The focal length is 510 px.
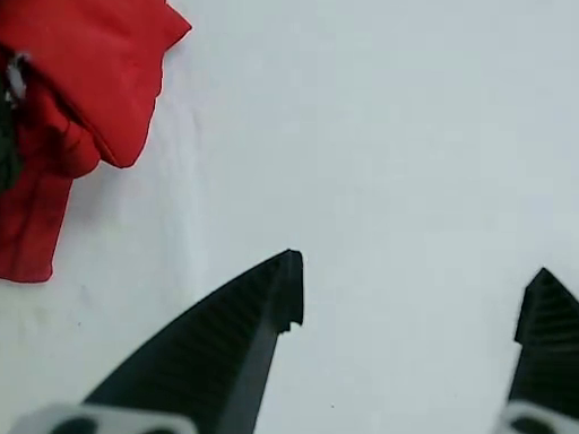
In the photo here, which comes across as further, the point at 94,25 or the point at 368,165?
the point at 368,165

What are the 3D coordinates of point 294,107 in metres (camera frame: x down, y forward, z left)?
(-0.068, 0.316, -0.003)

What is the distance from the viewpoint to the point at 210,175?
30.2 centimetres

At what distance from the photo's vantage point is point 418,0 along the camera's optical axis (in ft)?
1.119

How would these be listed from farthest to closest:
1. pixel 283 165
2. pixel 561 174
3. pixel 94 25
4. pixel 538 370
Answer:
1. pixel 561 174
2. pixel 283 165
3. pixel 94 25
4. pixel 538 370

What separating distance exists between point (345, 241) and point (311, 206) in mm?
31

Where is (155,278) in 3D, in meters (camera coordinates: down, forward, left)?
(0.034, 0.291, 0.074)

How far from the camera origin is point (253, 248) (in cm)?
30.5

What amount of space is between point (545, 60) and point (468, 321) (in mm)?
200

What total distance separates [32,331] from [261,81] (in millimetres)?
186

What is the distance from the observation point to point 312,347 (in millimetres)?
309

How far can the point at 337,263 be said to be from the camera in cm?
31.6

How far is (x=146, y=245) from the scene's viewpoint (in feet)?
0.956

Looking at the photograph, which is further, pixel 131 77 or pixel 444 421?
pixel 444 421

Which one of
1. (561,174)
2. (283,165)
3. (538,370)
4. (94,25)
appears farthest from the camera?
(561,174)

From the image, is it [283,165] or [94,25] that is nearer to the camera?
[94,25]

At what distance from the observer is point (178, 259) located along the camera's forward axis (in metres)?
0.295

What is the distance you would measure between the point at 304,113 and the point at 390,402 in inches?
7.40

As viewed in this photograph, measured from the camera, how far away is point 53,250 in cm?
27.2

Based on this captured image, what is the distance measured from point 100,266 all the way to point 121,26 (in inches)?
4.93

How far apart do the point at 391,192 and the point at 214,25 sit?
15.1 cm

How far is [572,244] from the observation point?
1.170ft

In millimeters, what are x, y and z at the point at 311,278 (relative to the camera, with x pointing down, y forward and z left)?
(38, 312, -14)
